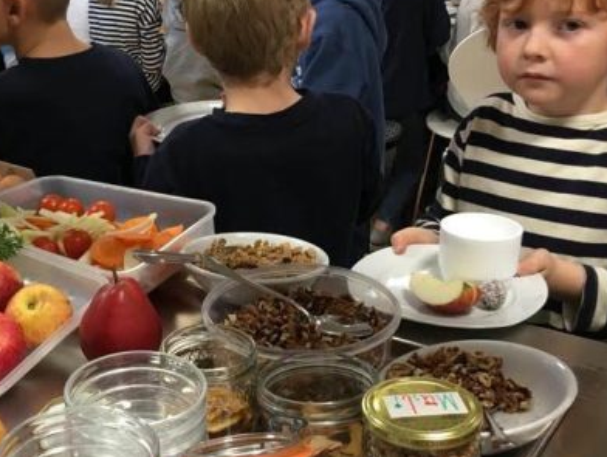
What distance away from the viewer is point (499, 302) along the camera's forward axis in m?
1.21

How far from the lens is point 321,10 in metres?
2.63

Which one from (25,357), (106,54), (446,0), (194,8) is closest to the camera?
(25,357)

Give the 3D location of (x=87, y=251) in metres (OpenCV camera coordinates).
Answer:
(-0.31, 0.03, 1.27)

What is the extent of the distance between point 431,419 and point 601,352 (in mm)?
451

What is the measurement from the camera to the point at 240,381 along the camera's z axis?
0.91 meters

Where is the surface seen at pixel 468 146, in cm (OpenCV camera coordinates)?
(30, -15, 167)

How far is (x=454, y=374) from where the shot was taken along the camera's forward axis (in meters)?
0.98

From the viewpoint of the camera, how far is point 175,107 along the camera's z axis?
2188 mm

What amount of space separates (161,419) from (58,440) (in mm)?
110

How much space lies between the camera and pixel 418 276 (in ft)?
3.95

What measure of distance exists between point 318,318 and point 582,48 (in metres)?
0.71

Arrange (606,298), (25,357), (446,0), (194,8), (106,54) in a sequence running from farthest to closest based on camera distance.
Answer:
(446,0) > (106,54) > (194,8) > (606,298) > (25,357)

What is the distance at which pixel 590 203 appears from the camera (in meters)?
1.52

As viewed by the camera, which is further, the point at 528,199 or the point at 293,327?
the point at 528,199

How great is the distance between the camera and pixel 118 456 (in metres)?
0.74

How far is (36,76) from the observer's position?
72.9 inches

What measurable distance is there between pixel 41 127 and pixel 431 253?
927 mm

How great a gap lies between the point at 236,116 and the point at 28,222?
17.4 inches

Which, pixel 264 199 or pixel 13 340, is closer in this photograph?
pixel 13 340

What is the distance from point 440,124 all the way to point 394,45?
38 cm

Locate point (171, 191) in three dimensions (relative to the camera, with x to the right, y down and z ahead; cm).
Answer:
(-24, -7, 159)

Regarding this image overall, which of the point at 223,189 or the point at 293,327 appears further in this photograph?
the point at 223,189
